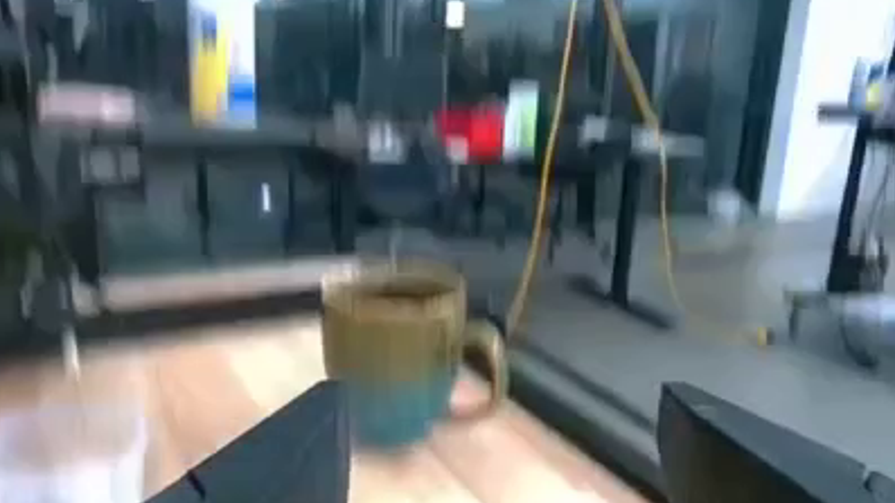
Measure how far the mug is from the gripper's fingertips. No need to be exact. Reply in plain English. 37 cm away.
